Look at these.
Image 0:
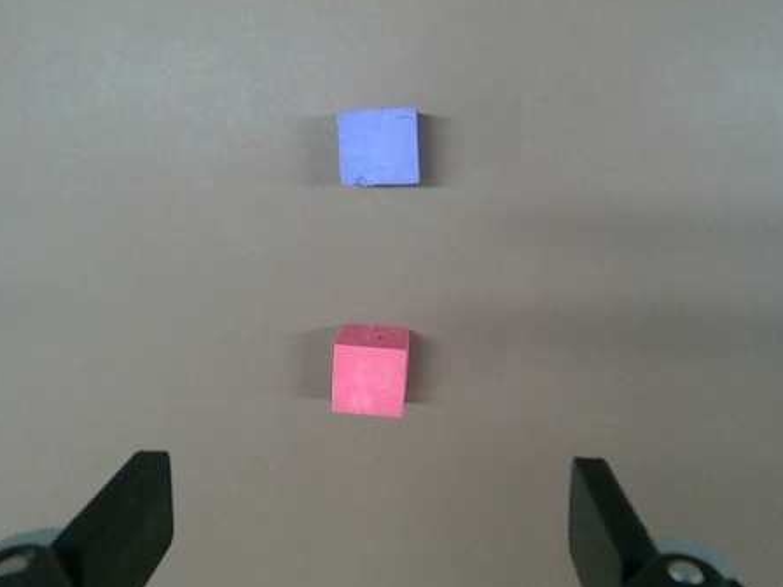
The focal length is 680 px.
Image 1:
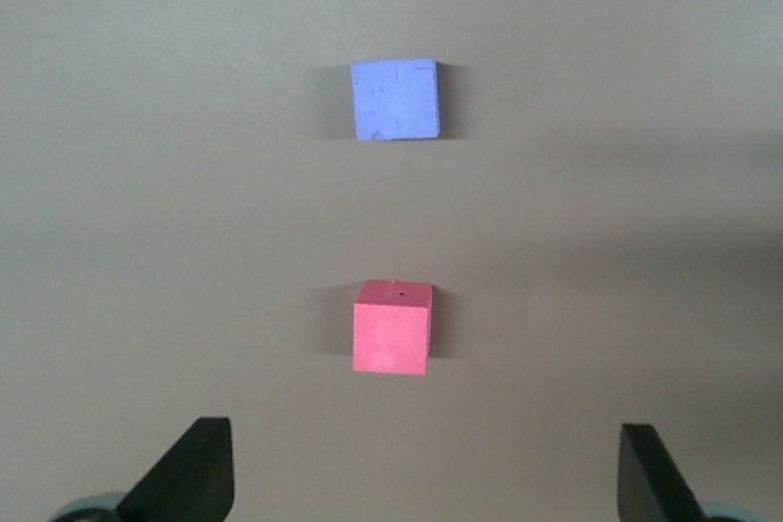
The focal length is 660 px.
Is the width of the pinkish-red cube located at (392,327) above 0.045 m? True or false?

true

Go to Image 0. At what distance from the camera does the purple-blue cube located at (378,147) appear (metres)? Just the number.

0.530

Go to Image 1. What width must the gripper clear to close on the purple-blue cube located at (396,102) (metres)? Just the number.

0.063

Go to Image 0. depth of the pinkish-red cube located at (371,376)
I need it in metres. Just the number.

0.556

